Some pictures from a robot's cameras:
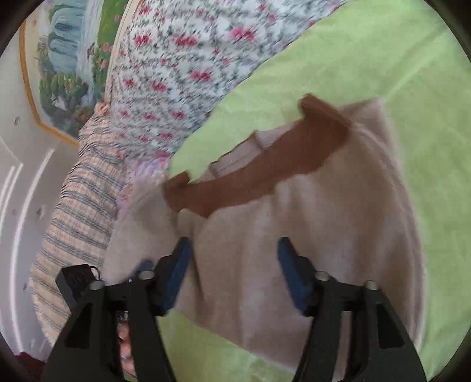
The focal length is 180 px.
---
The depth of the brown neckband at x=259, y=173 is 0.25 metres.
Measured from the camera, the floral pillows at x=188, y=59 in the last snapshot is 0.31 metres away.
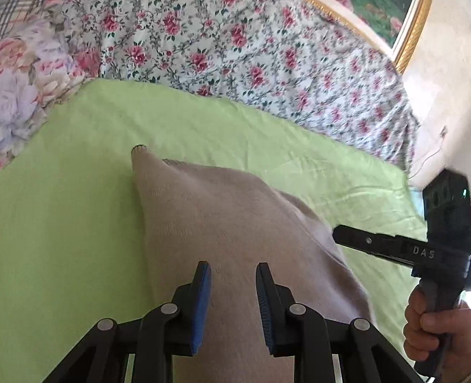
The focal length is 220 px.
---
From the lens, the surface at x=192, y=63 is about 0.41 metres away.
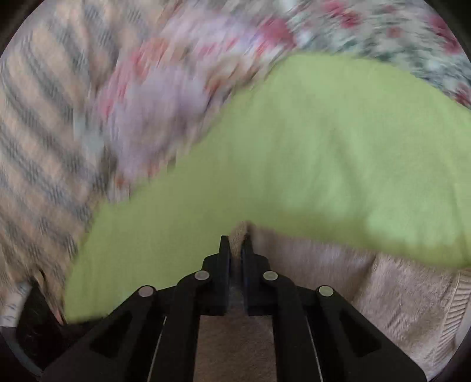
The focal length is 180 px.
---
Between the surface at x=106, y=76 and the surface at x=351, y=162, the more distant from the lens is the surface at x=106, y=76.
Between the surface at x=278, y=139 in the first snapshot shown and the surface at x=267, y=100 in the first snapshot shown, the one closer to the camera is the surface at x=278, y=139 in the first snapshot shown.
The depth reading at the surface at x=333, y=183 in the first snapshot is 0.15 metres.
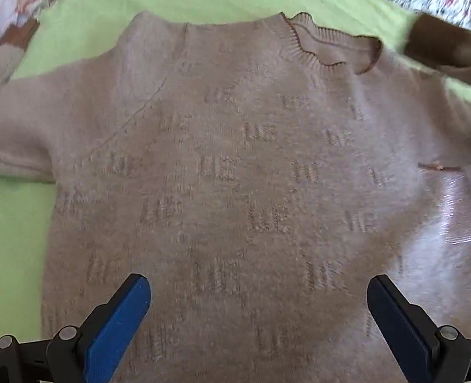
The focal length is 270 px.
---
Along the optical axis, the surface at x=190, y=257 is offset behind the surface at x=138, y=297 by 0.04 metres.
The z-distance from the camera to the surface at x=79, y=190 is 0.15 metres.
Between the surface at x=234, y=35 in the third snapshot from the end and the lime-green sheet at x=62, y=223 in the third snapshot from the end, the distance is 0.47 metres.
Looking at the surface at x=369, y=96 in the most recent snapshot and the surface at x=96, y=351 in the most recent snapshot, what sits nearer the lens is the surface at x=96, y=351 in the most recent snapshot.
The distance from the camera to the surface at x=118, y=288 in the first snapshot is 0.07 metres.
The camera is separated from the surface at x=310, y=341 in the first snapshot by 0.04 metres.
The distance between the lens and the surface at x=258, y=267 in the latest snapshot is 0.14 metres.
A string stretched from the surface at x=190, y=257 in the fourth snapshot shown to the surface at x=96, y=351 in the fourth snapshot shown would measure 0.08 metres.
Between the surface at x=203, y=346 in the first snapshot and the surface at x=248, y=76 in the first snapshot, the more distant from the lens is the surface at x=248, y=76 in the first snapshot.
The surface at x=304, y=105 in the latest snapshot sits 0.21 metres from the camera.
